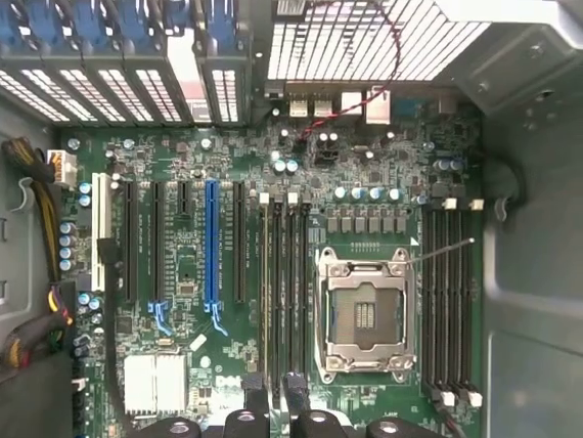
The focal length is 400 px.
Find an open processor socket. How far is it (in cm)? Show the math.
Pixel: (362, 313)
Endpoints: (363, 259), (365, 371)
Apparent span = √((365 − 363)² + (371 − 259)²) = 112 px
Real span ≈ 8.4 cm
Distance from the camera = focal length × real span / apparent span = 400 × 8.4 / 112 = 30.0 cm
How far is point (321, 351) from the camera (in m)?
0.30
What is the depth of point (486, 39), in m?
0.21
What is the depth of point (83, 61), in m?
0.20
